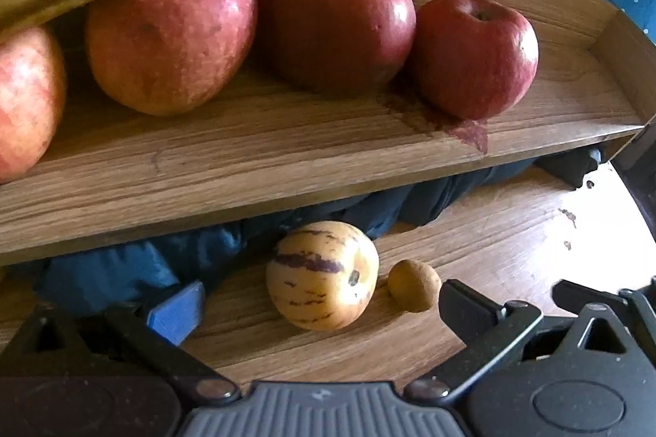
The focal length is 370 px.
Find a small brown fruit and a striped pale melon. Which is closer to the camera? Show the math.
Small brown fruit: at (413, 282), depth ≈ 17.1 cm
Striped pale melon: at (323, 271), depth ≈ 13.8 cm
Depths: 13.8 < 17.1
Answer: striped pale melon
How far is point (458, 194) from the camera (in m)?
0.203
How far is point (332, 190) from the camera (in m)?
0.137
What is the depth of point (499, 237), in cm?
22.2
